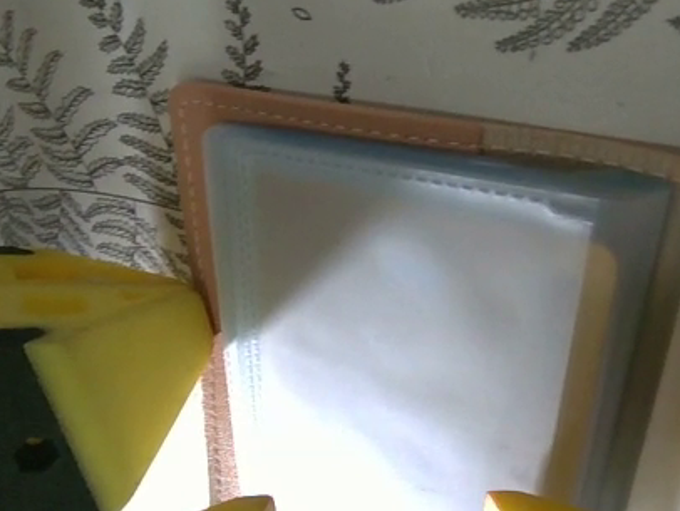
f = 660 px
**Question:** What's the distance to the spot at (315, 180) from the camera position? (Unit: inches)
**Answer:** 3.7

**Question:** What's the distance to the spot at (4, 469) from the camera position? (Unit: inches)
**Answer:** 3.9

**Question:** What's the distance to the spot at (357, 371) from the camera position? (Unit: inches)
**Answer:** 4.0

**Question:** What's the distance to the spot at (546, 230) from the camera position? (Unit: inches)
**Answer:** 3.0

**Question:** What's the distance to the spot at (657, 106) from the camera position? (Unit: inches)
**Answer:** 3.1

